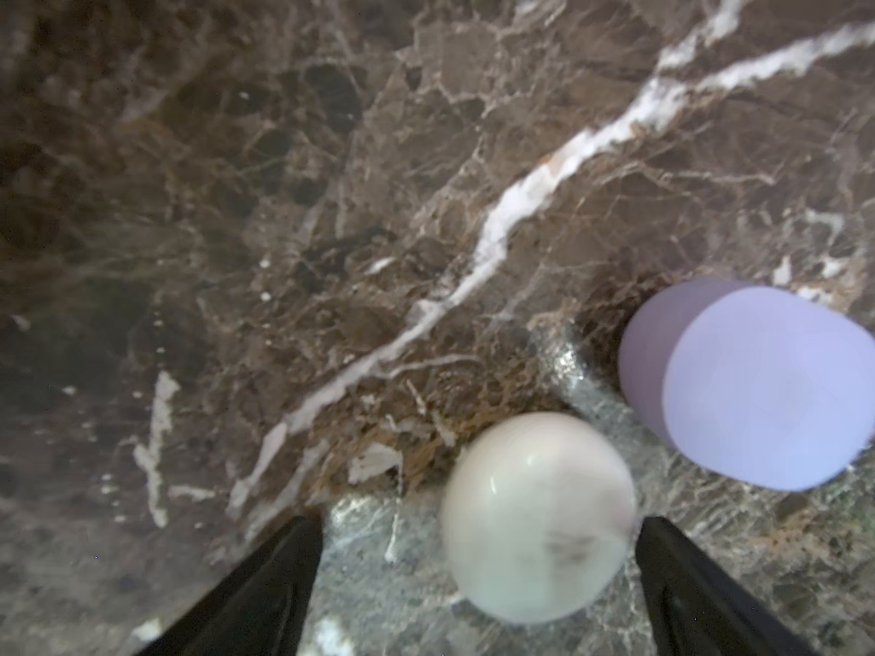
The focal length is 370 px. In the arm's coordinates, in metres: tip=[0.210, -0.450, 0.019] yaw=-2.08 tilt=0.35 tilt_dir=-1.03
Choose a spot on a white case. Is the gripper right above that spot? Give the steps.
White case: pixel (535, 516)
Spot straight below the gripper: (477, 535)
Gap right in the picture ≈ 0.012 m
Gap up in the picture ≈ 0.012 m
Picture right, in the arm's axes = (cos(yaw), sin(yaw)) = (cos(-2.08), sin(-2.08)) = (-0.487, -0.873)
Picture up, in the arm's axes = (-sin(yaw), cos(yaw)) = (0.873, -0.487)
Move = gap right × picture right + gap up × picture up = 0.012 × (-0.487, -0.873) + 0.012 × (0.873, -0.487) = (0.005, -0.016) m
Target = tip + move = (0.210, -0.450) + (0.005, -0.016) = (0.215, -0.466) m
Distance to move = √(0.005² + (-0.016)²) = 0.017 m
Lined up (within 0.02 m)? 0.017 < 0.02, so yes
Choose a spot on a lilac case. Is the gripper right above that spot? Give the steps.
Lilac case: pixel (754, 386)
Spot straight below the gripper: (477, 535)
Gap right in the picture ≈ 0.057 m
Gap up in the picture ≈ 0.041 m
Picture right, in the arm's axes = (cos(yaw), sin(yaw)) = (cos(-2.08), sin(-2.08)) = (-0.487, -0.873)
Picture up, in the arm's axes = (-sin(yaw), cos(yaw)) = (0.873, -0.487)
Move = gap right × picture right + gap up × picture up = 0.057 × (-0.487, -0.873) + 0.041 × (0.873, -0.487) = (0.008, -0.070) m
Target = tip + move = (0.210, -0.450) + (0.008, -0.070) = (0.218, -0.520) m
Distance to move = √(0.008² + (-0.070)²) = 0.070 m
Lined up (within 0.02 m)? 0.070 ≥ 0.02, so no
